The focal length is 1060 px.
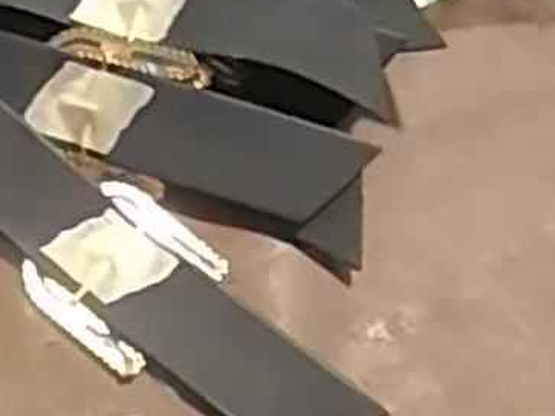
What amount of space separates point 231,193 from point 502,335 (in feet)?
0.312

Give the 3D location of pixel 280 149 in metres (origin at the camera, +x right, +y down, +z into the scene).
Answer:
(0.001, -0.018, 0.327)

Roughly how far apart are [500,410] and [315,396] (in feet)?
0.198

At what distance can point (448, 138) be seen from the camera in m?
0.363

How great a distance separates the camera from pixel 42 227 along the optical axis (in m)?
0.315

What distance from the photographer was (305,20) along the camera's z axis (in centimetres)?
33.3

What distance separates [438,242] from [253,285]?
0.063 m

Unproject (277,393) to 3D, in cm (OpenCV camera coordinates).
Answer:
(0.0, 5.3, 30.3)

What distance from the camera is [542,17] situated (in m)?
0.395

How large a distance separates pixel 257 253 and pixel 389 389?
0.057m

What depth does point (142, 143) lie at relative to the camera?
33.0 cm

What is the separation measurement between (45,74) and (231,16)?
0.062 meters

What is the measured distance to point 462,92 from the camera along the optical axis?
0.371 m

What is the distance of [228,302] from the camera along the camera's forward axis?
31.5 cm

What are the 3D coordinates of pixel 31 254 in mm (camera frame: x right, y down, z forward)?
(-74, 14, 312)

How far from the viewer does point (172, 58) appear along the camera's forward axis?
0.331 m

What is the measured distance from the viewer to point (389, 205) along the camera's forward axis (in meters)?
0.346

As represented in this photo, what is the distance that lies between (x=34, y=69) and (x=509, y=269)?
164 millimetres
